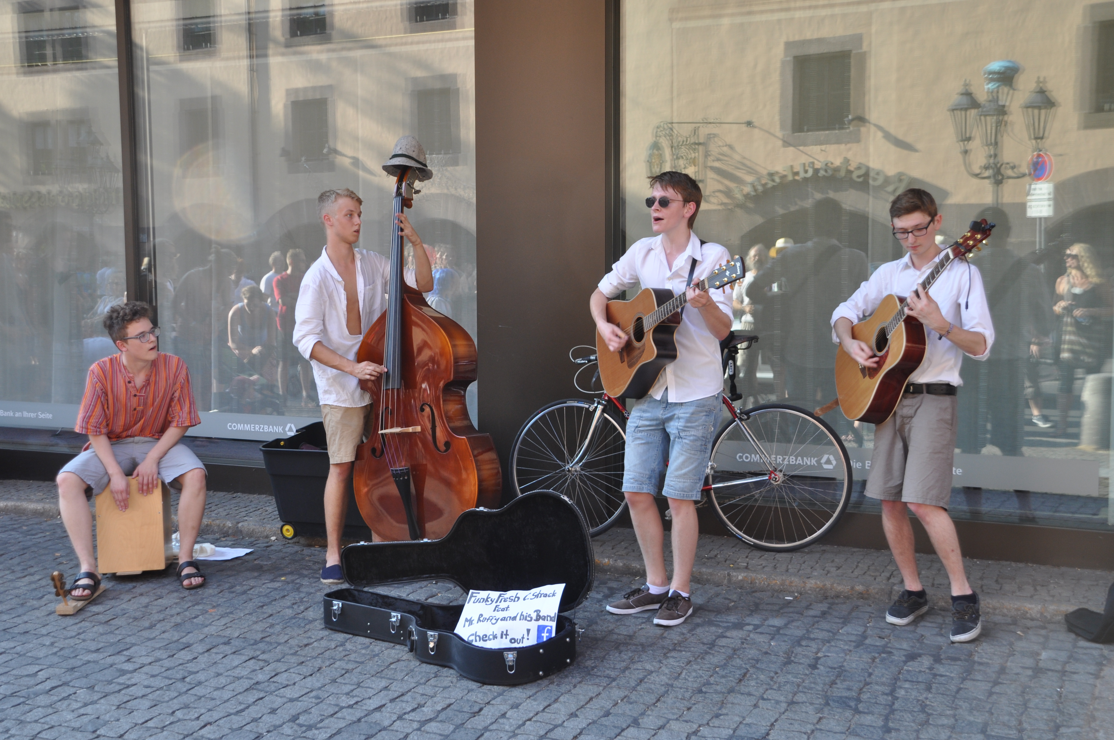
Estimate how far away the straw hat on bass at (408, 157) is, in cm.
474.2
